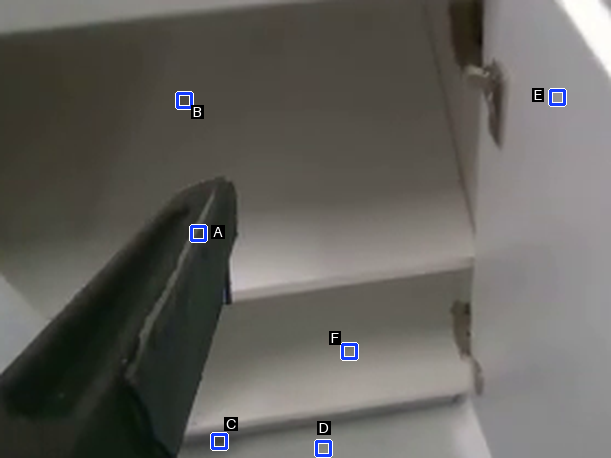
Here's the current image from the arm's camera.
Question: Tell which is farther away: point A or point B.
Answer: point B

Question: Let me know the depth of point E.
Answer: around 13.3 inches

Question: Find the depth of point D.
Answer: around 36.5 inches

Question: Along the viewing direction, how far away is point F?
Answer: around 34.7 inches

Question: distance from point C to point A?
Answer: around 35.6 inches

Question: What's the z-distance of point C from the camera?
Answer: around 38.0 inches

